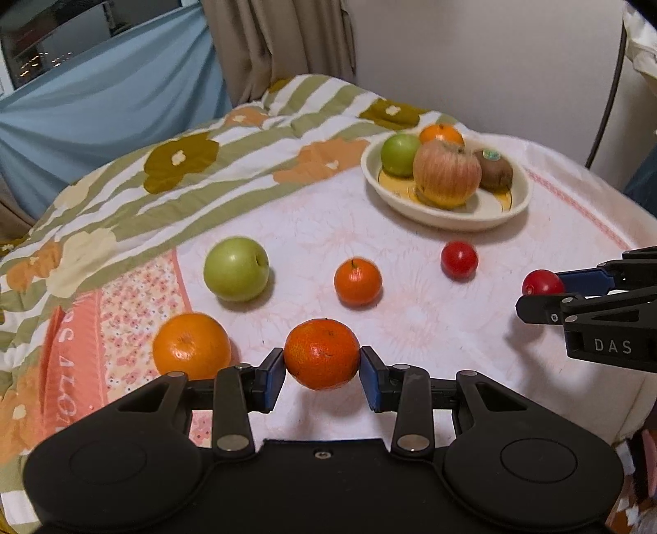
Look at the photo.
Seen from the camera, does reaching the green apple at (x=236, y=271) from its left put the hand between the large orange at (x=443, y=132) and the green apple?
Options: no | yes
no
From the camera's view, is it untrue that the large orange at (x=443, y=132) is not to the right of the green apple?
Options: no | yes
yes
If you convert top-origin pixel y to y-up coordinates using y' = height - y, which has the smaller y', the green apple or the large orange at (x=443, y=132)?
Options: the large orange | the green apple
the green apple
